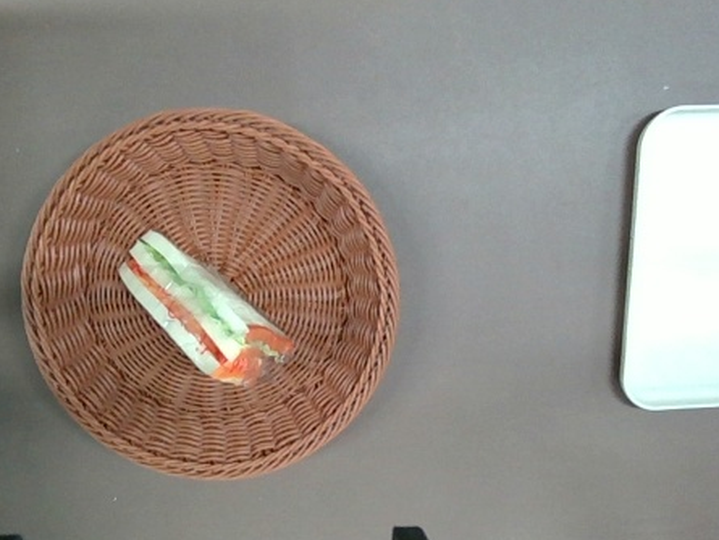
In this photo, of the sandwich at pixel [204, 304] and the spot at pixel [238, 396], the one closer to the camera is the sandwich at pixel [204, 304].
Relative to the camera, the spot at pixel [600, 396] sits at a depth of 23.3 inches.
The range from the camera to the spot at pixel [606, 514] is 23.9 inches.
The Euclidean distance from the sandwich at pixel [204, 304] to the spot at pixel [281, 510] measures 9.5 inches.
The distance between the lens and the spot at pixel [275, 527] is 22.4 inches.
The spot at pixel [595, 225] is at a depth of 22.5 inches.
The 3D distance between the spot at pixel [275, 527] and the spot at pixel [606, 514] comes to 12.6 inches.
